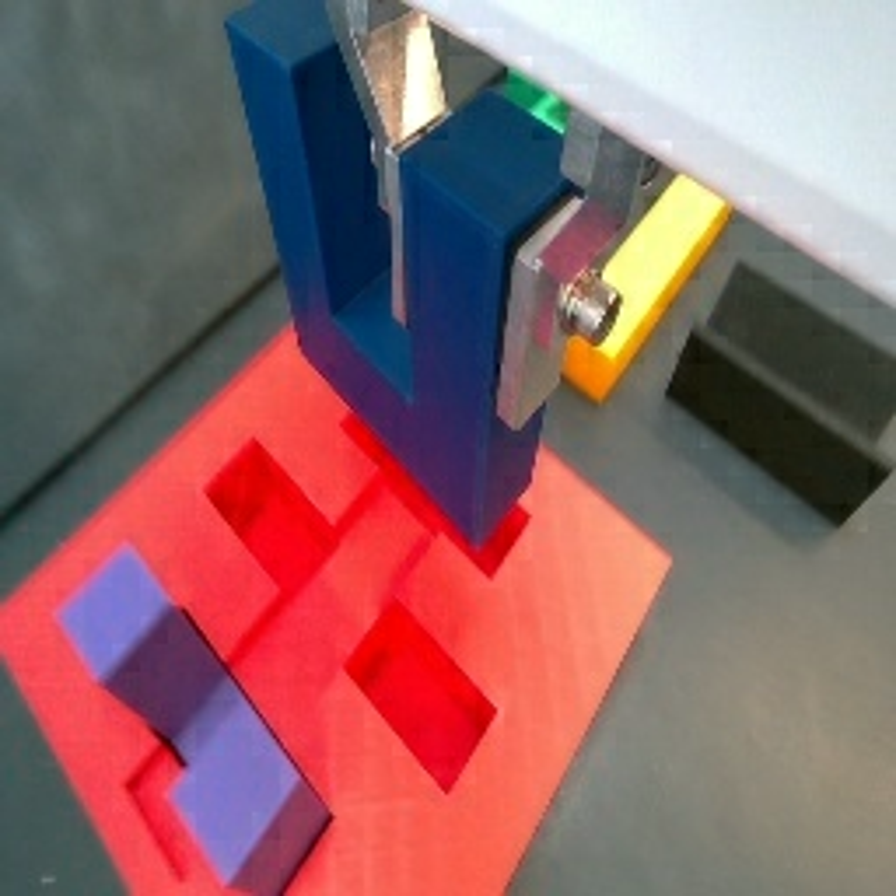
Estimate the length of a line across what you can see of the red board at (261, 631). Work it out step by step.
Real size ≈ 24.1 cm
Edges: (78, 537), (558, 783)
Size in the image = sqrt((558 - 78)^2 + (783 - 537)^2) = 539 px
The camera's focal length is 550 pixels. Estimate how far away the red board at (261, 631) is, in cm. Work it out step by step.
Distance = focal length * real size / size in the image = 550 * 24.1 / 539 = 24.6 cm
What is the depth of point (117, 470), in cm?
35.1
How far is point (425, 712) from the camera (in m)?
0.280
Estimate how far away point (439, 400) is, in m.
0.170
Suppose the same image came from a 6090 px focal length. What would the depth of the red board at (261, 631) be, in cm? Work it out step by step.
Distance = focal length * real size / size in the image = 6090 * 24.1 / 539 = 272.3 cm
